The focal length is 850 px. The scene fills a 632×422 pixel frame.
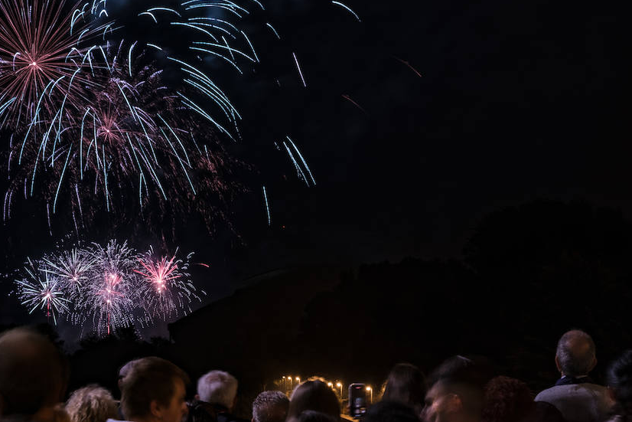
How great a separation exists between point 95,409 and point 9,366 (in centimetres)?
236

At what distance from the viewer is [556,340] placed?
44.2m

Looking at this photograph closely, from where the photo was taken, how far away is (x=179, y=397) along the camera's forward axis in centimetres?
407

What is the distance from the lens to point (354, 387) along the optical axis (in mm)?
23553

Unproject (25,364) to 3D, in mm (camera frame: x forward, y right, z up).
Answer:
(2889, -998, -529)

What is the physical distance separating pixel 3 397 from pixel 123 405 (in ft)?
3.97

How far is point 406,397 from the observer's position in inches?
226

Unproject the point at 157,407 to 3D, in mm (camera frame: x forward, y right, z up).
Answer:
(3974, -745, -917)

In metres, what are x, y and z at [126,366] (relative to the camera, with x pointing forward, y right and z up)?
(4.60, -1.03, -0.84)

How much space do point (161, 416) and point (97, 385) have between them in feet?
5.19

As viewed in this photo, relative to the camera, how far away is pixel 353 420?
49.0 ft

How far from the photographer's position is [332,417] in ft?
14.0

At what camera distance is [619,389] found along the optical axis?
16.5 ft

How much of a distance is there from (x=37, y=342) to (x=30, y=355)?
7cm

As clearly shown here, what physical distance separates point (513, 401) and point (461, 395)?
39cm

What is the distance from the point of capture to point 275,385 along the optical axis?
59.8m

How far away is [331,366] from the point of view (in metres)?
73.7

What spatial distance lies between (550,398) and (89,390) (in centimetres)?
319
